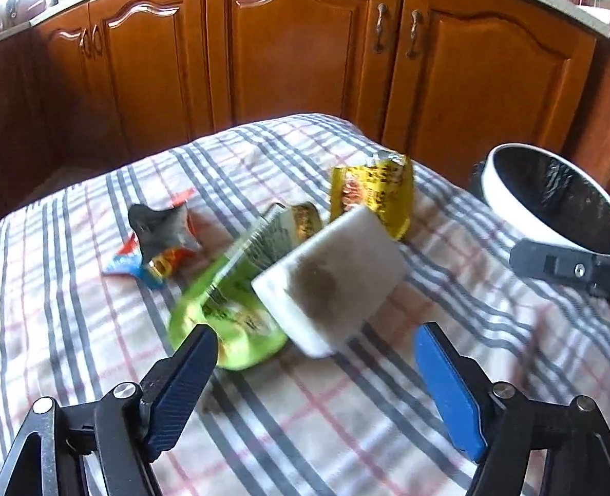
**Which is nearer in depth, the spot at (326, 172) or the spot at (557, 263)?
A. the spot at (557, 263)
B. the spot at (326, 172)**
A

**What is the depth value of the spot at (380, 361)?
A. 23.7 cm
B. 16.5 cm
C. 11.5 cm**
B

**Figure out whether the spot at (330, 126) or the spot at (289, 221) is nearer the camera.
A. the spot at (330, 126)
B. the spot at (289, 221)**
B

**Answer this for the image: the spot at (128, 200) closer to the camera than the spot at (329, 479)?
A. No
B. Yes**
A

**Based on this photo, what's the distance between the spot at (329, 479) and the spot at (289, 221)?
A. 6.9 cm
B. 10.0 cm
C. 14.5 cm**
C

